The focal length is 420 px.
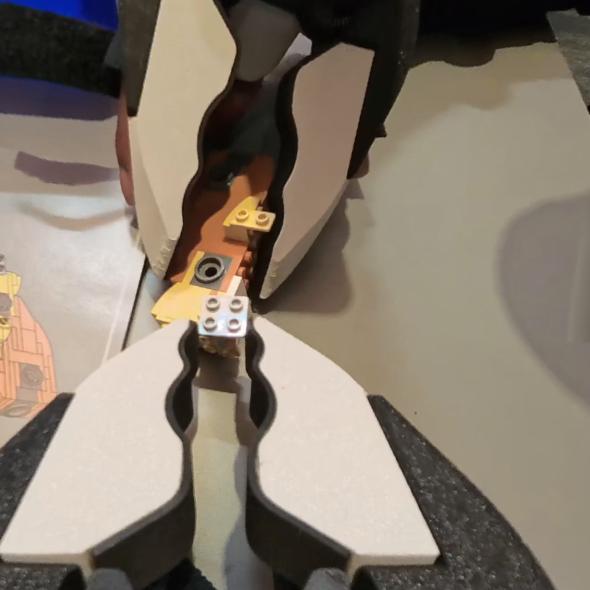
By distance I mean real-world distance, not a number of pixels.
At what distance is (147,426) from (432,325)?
0.514ft

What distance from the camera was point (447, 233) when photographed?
0.24m

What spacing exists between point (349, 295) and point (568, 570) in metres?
0.13

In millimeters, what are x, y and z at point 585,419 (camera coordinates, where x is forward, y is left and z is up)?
(199, -122, -57)

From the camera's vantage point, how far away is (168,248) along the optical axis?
0.505 ft

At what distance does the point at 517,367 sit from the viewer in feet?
0.67

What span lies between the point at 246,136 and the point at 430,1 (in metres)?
0.17

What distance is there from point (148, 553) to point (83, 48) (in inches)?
7.28

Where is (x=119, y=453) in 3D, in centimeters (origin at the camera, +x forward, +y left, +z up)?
(7.0, 3.3, -3.0)

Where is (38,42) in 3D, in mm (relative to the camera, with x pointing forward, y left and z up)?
(163, 100, 96)

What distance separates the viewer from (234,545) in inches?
5.16

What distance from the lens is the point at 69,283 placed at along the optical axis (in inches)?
6.46

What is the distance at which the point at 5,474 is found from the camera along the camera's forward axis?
63 millimetres

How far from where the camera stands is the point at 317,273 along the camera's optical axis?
204mm

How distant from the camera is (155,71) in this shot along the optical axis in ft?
0.46

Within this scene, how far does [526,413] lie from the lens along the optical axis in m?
0.19
